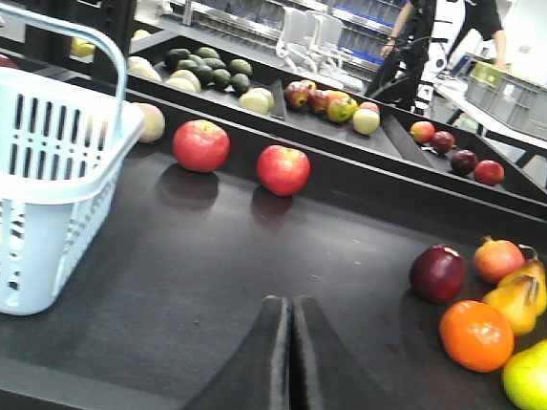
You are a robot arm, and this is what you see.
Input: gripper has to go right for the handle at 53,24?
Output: No.
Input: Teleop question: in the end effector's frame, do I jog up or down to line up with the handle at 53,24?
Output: Up.
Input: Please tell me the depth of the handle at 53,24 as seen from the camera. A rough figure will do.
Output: About 41 centimetres.
